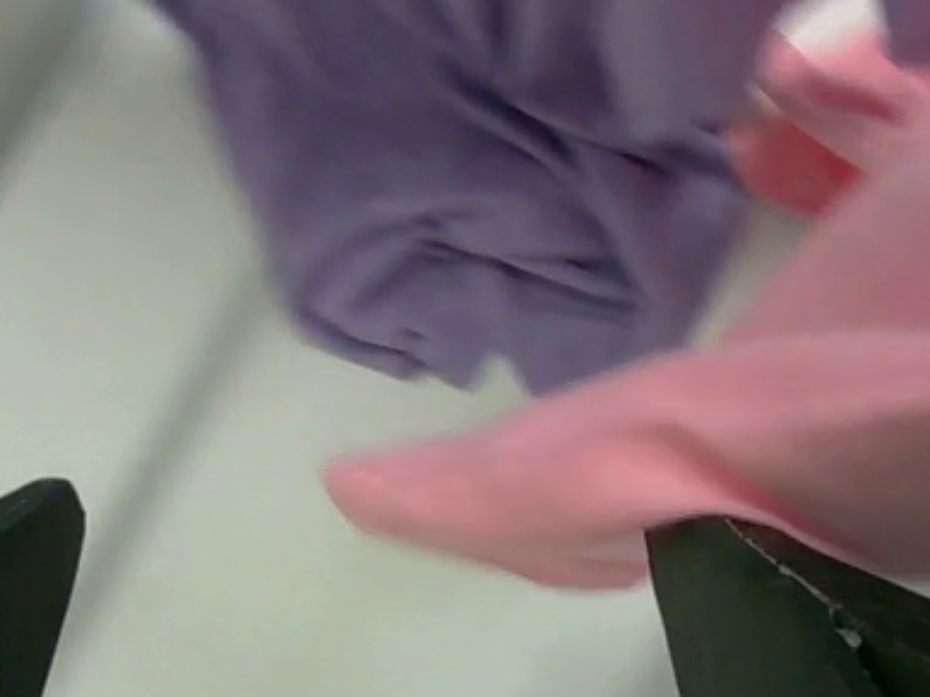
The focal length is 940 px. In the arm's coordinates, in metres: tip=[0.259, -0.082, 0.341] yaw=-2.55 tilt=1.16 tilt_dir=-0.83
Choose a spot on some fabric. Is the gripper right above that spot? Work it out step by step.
Fabric: pixel (474, 25)
Going straight down, the gripper lands at: (624, 588)
Gap right in the image ≈ -0.038 m
Gap up in the image ≈ 0.254 m
Image right, in the arm's axes = (cos(yaw), sin(yaw)) = (cos(-2.55), sin(-2.55)) = (-0.830, -0.558)
Image up, in the arm's axes = (-sin(yaw), cos(yaw)) = (0.558, -0.830)
Move = gap right · image right + gap up · image up = -0.038 · (-0.830, -0.558) + 0.254 · (0.558, -0.830) = (0.173, -0.190) m
Goal = tip + move = (0.259, -0.082) + (0.173, -0.190) = (0.432, -0.272) m
Distance to move = √(0.173² + (-0.190)²) = 0.257 m
Lined up (within 0.02 m)? 0.257 ≥ 0.02, so no
